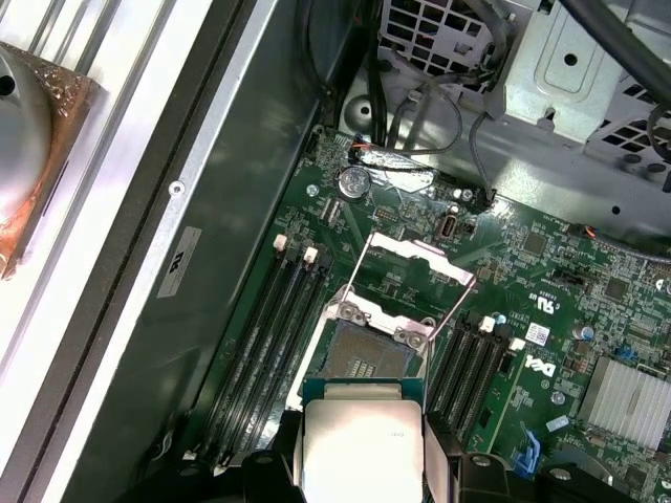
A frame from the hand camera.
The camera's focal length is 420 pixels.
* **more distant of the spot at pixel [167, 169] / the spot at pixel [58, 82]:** The spot at pixel [58, 82].
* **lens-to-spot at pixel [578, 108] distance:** 7.5 inches.
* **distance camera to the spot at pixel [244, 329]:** 10.5 inches.
